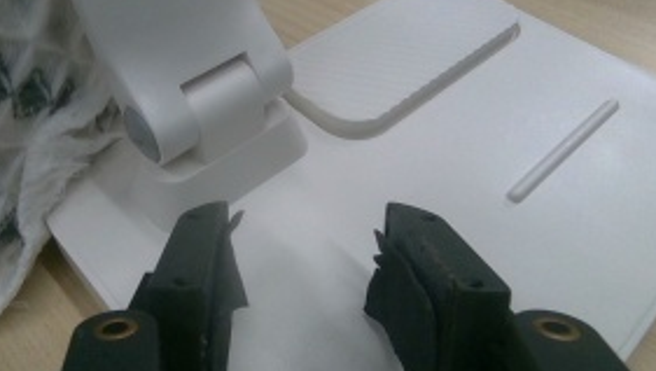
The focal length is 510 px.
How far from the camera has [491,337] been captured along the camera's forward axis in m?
0.068

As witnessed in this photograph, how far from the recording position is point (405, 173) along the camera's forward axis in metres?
0.136

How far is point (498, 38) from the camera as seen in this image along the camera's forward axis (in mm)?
176

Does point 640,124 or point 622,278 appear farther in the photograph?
point 640,124

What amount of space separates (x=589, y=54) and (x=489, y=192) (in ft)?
0.244

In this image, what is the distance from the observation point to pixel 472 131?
14.9 cm

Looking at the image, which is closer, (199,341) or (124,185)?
(199,341)

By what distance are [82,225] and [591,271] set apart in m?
0.119

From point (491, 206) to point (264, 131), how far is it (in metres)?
0.059

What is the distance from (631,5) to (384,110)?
0.154m

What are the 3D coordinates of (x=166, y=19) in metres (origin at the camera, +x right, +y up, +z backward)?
(-0.032, 0.033, -0.100)

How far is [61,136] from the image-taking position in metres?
0.116

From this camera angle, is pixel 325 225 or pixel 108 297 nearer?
pixel 108 297

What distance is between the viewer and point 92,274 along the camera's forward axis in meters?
0.108

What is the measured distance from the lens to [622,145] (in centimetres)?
15.2

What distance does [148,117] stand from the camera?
10.0cm

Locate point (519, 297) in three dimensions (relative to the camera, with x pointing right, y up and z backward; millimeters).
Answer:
(41, -24, -115)

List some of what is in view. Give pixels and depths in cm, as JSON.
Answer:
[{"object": "hinge", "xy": [204, 108], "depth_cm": 10.8}]
